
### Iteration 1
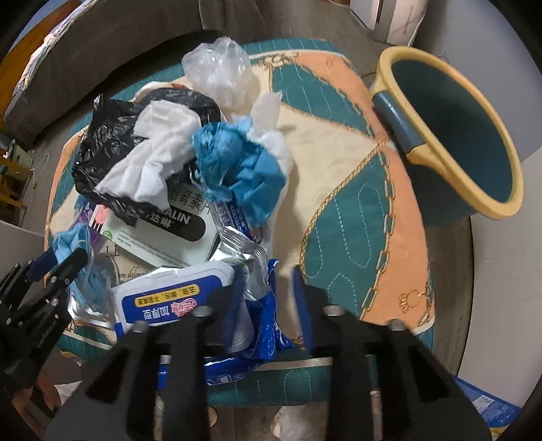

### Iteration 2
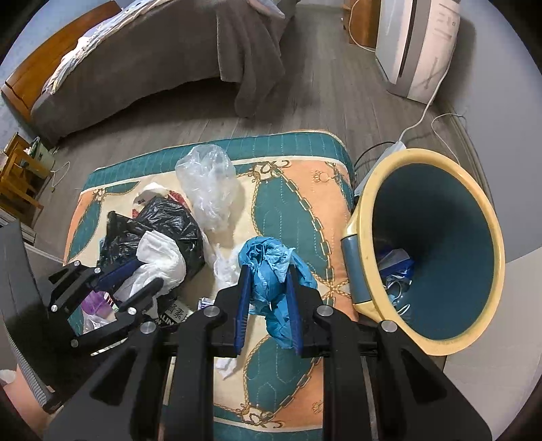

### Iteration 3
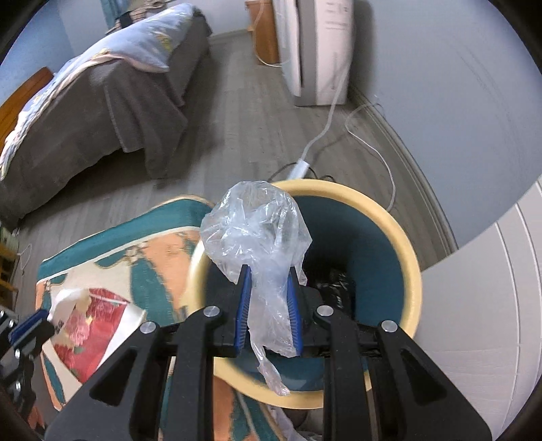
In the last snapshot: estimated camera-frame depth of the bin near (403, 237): 207 mm
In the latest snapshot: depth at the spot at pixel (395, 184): 546 mm
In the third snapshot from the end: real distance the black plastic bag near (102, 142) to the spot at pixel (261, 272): 158 mm
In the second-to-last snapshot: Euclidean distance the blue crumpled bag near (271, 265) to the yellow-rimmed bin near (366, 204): 133 mm
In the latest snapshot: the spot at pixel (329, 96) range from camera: 741 mm
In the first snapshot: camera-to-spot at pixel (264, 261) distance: 131 mm
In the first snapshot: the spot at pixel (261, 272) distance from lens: 129 mm
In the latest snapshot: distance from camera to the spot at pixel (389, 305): 212 mm
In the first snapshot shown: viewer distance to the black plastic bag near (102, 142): 116 mm
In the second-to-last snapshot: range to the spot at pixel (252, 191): 256 mm
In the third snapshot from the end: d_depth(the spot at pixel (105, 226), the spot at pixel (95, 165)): 34 mm
